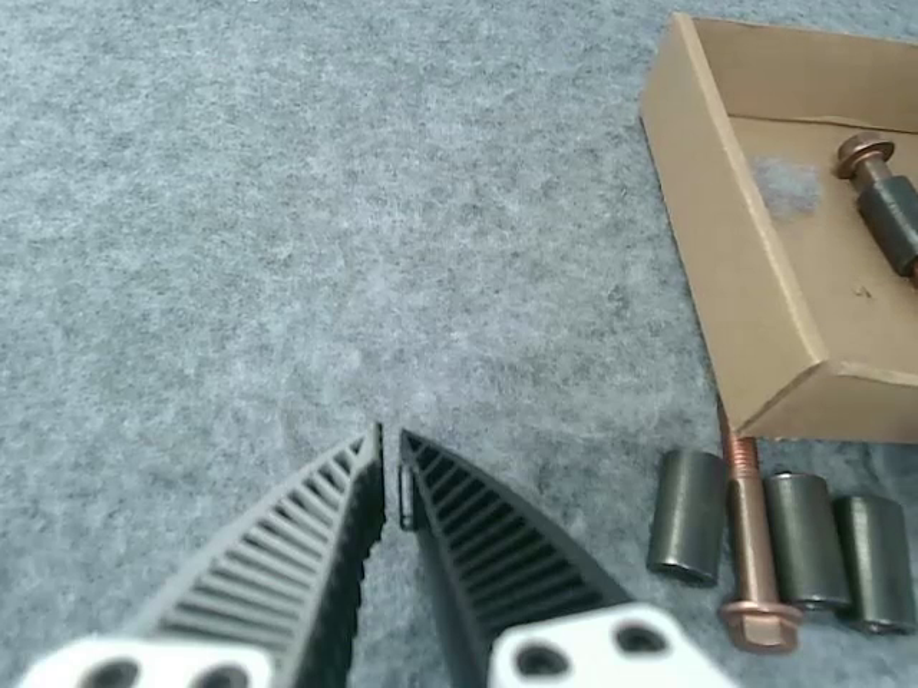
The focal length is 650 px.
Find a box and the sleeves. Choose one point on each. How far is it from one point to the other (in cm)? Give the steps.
Box: at (746, 287), depth ~ 17.5 cm
Sleeves: at (687, 513), depth ~ 16.1 cm
Gap across the image ~ 6.1 cm
Depth gap = 17.5 - 16.1 = 1.4 cm
Distance = sqrt(gap across the image**2 + depth gap**2) = sqrt(6.1**2 + 1.4**2) = 6.3 cm
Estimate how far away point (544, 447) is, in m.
0.180
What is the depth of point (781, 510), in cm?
16.7
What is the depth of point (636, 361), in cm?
19.6
